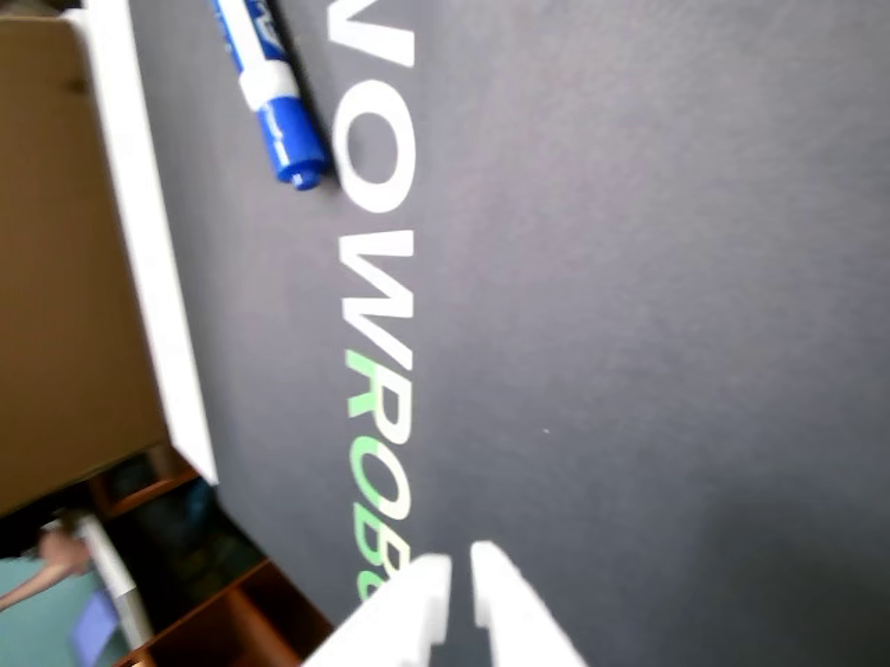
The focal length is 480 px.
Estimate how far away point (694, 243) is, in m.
0.098
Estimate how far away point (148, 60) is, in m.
0.242
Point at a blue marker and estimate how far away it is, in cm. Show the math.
Position in the image: (278, 99)
Edges: (247, 100), (296, 80)
Size in pixels = √((296 − 247)² + (100 − 80)²) = 53 px
True size ≈ 1.7 cm
Depth = focal length × true size / size in pixels = 480 × 1.7 / 53 = 15.4 cm
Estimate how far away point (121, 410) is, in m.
0.475
